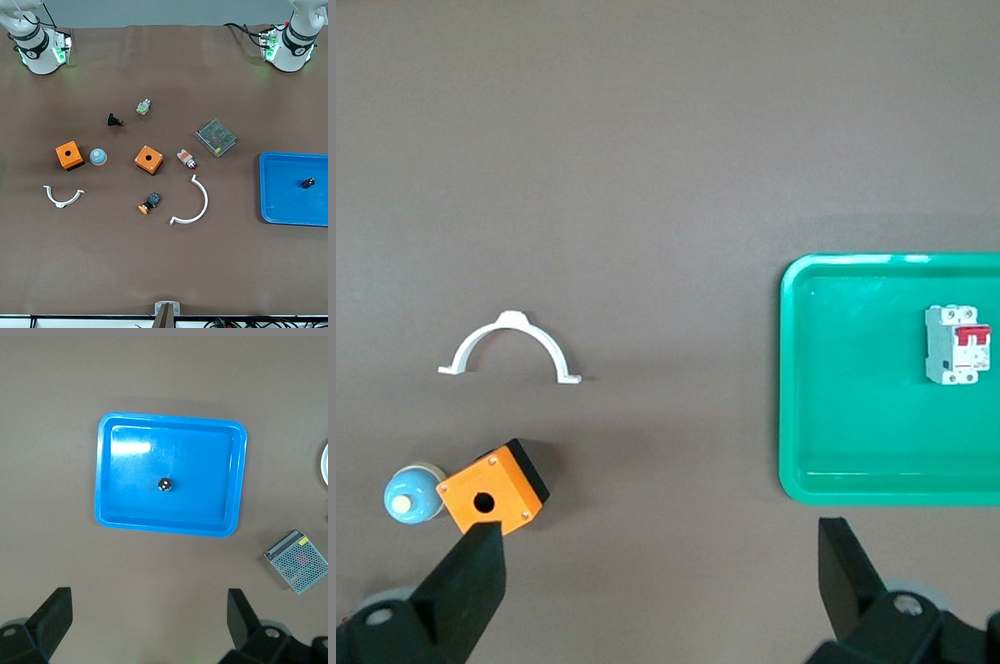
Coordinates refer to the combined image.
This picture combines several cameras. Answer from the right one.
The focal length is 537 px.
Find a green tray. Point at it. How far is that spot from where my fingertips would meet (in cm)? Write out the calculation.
Where the fingertips would meet: at (661, 528), depth ≈ 16.4 cm
Green tray: at (942, 260), depth ≈ 54.4 cm
Forward = object depth − fingertip depth = 54.4 − 16.4 = 38.0 cm
Right of the fingertips ≈ 26.2 cm
Down from the fingertips ≈ -13.5 cm
Distance = √(forward² + right² + down²) = √(38.0² + 26.2² + (-13.5)²) = 48.1 cm
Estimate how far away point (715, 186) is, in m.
0.57
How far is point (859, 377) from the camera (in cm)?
58.1
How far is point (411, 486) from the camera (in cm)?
56.3
